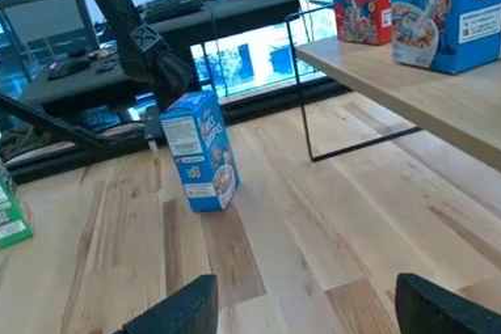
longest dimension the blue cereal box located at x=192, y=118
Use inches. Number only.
5.2
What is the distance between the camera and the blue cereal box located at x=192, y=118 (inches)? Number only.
17.4
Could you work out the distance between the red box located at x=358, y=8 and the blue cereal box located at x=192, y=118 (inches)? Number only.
7.8
